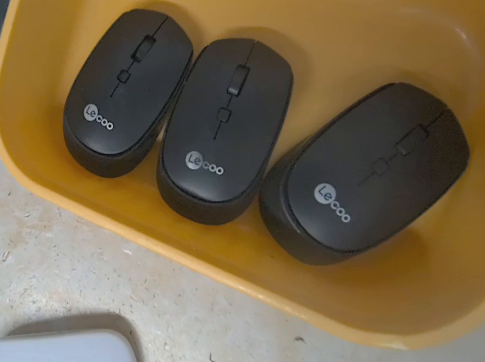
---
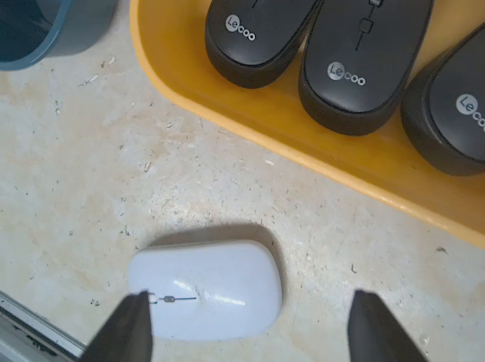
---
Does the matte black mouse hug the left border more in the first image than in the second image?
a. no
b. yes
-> b
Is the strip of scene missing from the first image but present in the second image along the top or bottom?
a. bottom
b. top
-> a
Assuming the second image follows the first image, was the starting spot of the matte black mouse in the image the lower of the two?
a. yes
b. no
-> a
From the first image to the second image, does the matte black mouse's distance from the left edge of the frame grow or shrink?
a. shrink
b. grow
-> b
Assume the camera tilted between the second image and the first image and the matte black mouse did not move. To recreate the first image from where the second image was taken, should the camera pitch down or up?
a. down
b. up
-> b
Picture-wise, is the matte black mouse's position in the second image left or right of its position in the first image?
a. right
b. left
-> a
